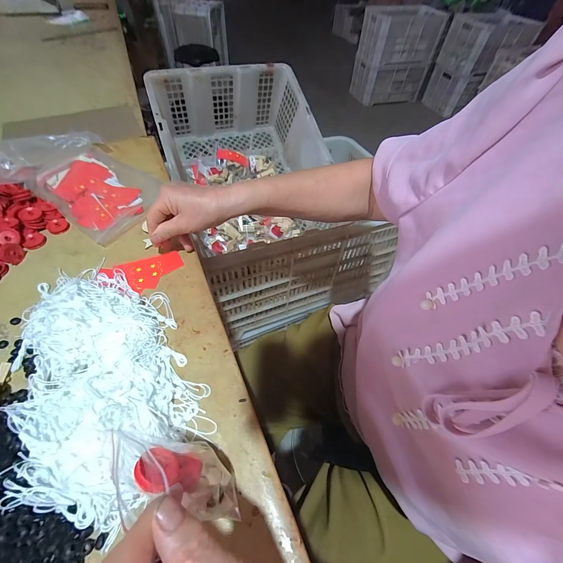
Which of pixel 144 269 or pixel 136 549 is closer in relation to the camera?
pixel 136 549

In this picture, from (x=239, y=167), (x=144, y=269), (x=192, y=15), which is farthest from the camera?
(x=192, y=15)

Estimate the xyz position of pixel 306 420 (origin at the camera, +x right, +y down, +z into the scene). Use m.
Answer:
(0.040, 0.227, 0.436)

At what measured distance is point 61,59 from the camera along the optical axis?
2.984 feet

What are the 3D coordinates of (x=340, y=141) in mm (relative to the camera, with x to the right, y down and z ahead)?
(186, -444, 844)

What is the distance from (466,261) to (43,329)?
41.7 centimetres

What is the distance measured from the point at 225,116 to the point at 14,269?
619mm

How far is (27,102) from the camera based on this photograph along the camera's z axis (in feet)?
2.486

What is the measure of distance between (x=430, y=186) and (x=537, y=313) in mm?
146

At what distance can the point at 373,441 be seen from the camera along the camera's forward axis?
1.067ft

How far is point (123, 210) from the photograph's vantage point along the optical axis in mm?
450

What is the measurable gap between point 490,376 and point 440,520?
0.160 metres

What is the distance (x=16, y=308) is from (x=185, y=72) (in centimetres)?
59.0

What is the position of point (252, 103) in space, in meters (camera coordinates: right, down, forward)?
(-0.080, -0.489, 0.734)

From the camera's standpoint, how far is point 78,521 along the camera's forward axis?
0.221 meters

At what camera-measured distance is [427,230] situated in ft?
0.908

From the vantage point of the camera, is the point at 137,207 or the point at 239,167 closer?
the point at 137,207

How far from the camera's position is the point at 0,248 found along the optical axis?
370 mm

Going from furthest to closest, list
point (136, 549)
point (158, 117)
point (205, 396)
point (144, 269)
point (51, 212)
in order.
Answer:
point (158, 117) → point (51, 212) → point (144, 269) → point (205, 396) → point (136, 549)

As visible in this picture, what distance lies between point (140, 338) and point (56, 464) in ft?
0.406

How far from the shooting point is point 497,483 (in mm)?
193

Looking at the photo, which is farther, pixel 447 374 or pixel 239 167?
pixel 239 167

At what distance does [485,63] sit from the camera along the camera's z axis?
1.937 m
